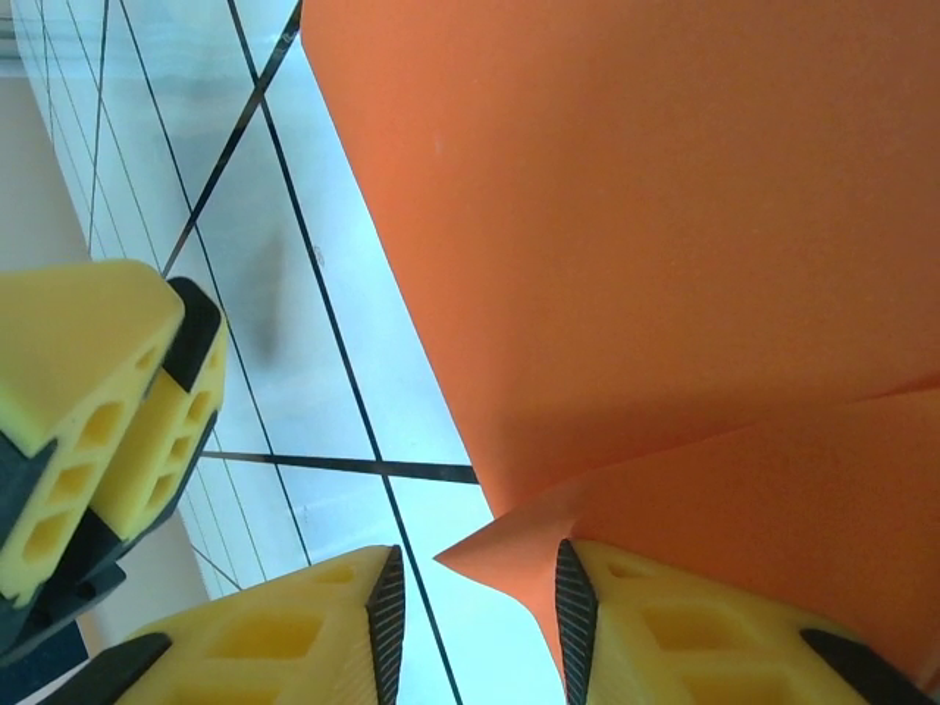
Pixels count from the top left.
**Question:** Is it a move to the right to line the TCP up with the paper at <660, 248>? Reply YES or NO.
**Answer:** YES

